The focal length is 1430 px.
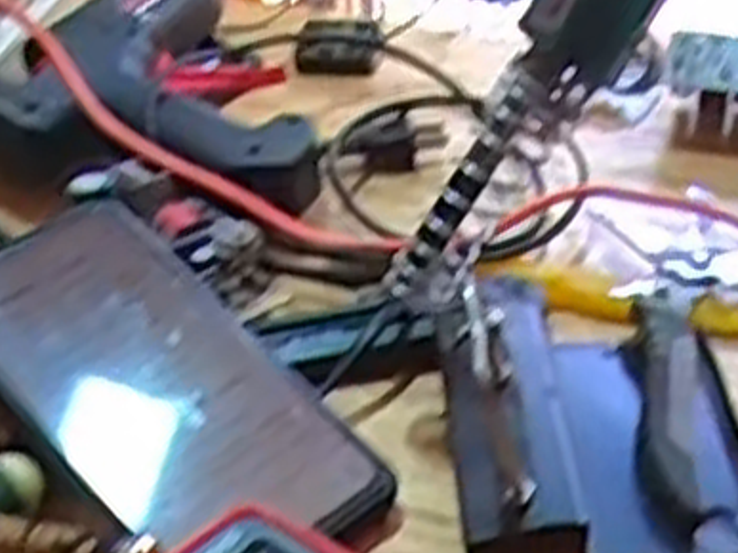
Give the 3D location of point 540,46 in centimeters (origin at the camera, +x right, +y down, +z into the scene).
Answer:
(5.3, -7.1, 44.0)

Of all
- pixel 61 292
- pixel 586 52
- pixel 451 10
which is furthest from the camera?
pixel 451 10

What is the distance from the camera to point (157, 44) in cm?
64.6

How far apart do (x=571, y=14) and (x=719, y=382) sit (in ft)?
0.484

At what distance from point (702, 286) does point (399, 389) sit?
0.401ft

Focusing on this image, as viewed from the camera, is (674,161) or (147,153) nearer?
(147,153)

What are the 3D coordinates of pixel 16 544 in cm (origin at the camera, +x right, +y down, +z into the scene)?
(-9.3, 7.1, 39.8)

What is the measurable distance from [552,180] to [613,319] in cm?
9.2

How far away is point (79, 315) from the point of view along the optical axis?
0.493m

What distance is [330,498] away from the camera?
452 millimetres

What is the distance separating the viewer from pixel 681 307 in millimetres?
517

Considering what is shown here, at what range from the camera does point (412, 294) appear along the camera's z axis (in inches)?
18.63

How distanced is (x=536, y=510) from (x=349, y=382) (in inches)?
4.19

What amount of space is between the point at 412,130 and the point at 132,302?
0.582ft

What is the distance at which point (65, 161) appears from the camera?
1.975 ft

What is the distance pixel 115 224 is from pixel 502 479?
0.593 feet

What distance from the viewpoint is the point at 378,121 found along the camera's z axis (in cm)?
63.7

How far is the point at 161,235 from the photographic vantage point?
1.752ft

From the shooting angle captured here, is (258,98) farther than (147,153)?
Yes

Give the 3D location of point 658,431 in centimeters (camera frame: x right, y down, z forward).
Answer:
(9.5, 5.1, 46.2)

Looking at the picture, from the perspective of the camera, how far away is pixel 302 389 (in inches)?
18.85

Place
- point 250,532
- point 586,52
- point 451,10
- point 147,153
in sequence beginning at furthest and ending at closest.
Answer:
1. point 451,10
2. point 147,153
3. point 586,52
4. point 250,532

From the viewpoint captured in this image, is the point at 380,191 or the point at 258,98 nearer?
the point at 380,191
